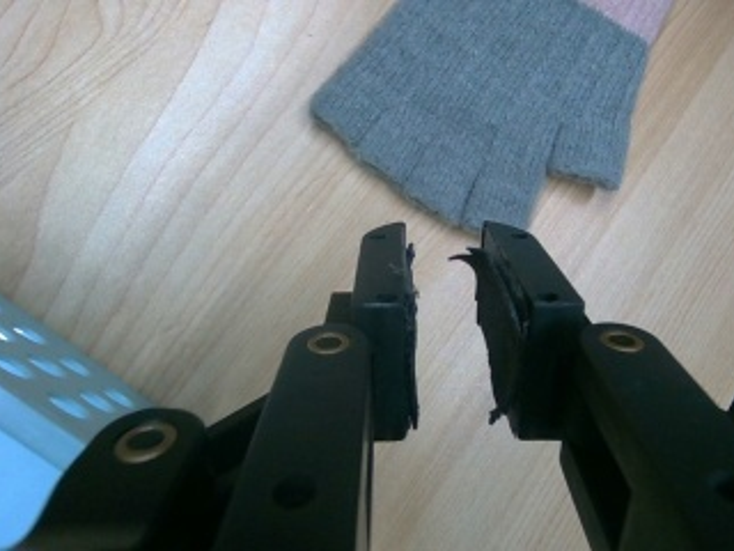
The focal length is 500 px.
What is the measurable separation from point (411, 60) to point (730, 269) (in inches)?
6.17

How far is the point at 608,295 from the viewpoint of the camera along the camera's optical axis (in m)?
0.188

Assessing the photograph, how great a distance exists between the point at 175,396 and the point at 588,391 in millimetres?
138

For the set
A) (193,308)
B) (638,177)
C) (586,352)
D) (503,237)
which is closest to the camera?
(586,352)

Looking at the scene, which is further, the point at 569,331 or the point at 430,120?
the point at 430,120

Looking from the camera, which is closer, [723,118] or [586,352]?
[586,352]

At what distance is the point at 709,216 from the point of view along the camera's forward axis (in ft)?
0.648

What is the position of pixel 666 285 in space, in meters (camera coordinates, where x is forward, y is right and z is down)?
(0.191, 0.122, 0.004)

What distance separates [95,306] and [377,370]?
0.124 metres

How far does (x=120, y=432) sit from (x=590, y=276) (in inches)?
6.81

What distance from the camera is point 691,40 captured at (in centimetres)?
20.9

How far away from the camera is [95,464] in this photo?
0.058m

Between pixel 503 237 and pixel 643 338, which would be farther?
pixel 503 237

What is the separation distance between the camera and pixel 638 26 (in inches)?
8.01

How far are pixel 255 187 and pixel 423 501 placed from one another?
4.91 inches

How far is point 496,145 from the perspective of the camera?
18.3cm

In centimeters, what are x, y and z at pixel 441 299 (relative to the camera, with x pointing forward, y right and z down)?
(18.1, 2.8, 0.9)

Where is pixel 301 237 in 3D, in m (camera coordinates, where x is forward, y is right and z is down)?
(0.179, -0.023, -0.013)

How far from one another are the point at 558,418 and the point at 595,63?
163 mm

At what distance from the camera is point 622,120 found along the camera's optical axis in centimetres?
18.8

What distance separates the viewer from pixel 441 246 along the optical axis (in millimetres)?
184

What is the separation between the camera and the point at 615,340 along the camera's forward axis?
0.073 meters

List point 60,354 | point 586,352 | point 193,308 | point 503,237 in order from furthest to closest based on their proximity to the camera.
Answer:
point 193,308
point 60,354
point 503,237
point 586,352
